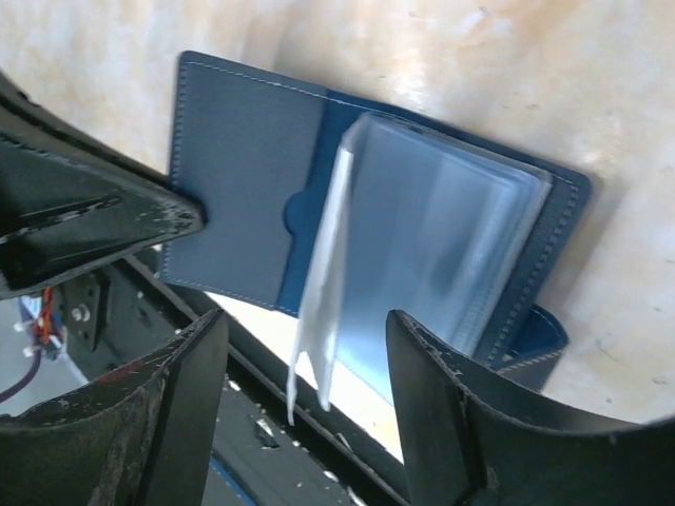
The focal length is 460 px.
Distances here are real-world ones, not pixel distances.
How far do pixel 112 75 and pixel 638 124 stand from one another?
10.99 inches

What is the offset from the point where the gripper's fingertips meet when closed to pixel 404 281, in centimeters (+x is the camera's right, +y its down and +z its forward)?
(3.4, -1.1, 1.7)

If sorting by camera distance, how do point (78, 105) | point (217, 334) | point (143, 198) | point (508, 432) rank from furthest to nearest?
point (78, 105) > point (143, 198) > point (217, 334) > point (508, 432)

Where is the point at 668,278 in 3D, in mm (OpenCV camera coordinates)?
(95, 7, 134)

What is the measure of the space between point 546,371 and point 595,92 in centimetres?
8.9

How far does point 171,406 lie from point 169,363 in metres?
0.011

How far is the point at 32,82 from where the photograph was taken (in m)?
0.343

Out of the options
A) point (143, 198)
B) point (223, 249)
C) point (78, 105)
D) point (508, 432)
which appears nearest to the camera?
point (508, 432)

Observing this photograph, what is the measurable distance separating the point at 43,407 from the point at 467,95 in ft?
0.488

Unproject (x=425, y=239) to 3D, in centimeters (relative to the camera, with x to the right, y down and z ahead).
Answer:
(3.0, -0.4, 15.7)

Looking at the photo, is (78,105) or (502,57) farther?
(78,105)

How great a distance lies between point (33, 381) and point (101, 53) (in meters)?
0.333

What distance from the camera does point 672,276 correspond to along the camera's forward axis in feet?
0.437

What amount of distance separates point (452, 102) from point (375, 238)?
55mm

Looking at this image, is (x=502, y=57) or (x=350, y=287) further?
(x=350, y=287)

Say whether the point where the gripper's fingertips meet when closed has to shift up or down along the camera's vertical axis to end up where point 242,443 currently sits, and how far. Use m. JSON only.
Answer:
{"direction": "down", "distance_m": 0.090}

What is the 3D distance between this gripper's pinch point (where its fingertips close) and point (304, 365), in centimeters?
8.5

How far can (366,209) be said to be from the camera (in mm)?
169

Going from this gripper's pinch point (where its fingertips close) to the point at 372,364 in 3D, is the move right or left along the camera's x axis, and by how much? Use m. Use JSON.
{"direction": "right", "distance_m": 0.024}

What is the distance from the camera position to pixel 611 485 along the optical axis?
0.044 meters

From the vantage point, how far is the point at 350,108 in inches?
6.63

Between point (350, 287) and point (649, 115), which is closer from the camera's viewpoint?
point (649, 115)

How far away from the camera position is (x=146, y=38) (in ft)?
0.828

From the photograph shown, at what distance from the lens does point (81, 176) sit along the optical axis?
6.64 inches

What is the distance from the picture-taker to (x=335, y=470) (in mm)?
226

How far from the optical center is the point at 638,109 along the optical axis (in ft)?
0.430

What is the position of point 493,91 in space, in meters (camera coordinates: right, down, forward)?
(0.051, -0.053, 0.153)
